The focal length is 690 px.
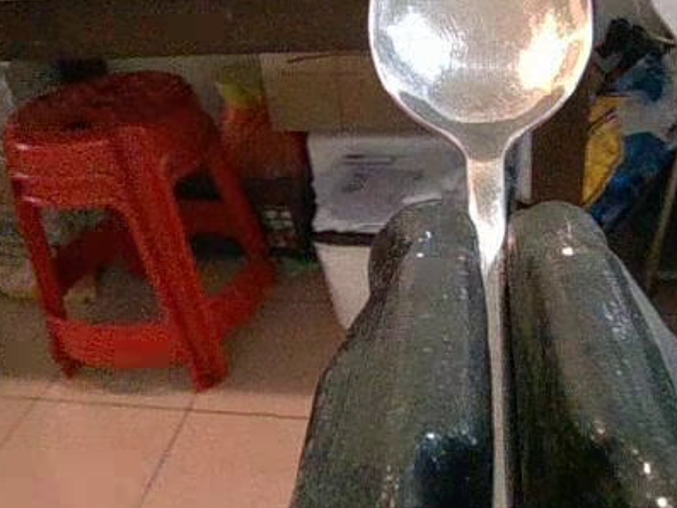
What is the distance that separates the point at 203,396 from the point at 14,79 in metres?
0.73

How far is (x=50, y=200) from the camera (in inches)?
43.04

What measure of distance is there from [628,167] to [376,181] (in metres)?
0.43

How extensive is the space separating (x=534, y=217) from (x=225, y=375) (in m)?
1.24

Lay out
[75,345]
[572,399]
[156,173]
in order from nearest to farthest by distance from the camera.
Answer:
[572,399]
[156,173]
[75,345]

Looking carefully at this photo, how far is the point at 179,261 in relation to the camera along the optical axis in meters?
1.15

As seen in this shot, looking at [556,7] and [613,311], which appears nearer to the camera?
[613,311]

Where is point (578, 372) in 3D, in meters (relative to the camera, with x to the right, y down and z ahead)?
(0.022, 0.011, 0.061)

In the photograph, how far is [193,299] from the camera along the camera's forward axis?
46.66 inches

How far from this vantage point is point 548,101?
4.49 inches

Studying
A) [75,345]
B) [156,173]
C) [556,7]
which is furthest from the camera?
[75,345]

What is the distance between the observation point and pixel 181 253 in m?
1.14

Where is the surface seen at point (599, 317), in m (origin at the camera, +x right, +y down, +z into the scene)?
(0.026, 0.006, 0.066)

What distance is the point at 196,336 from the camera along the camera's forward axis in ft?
4.00

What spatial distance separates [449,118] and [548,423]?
0.222ft

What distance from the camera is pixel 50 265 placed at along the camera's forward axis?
1222 mm

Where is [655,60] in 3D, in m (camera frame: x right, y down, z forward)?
(0.477, -0.291, 0.976)

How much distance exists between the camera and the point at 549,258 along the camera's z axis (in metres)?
0.08

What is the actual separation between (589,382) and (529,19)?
76 mm

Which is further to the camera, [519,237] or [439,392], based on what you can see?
[519,237]

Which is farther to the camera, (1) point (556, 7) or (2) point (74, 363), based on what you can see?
(2) point (74, 363)

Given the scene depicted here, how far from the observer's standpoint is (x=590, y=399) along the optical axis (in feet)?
0.19
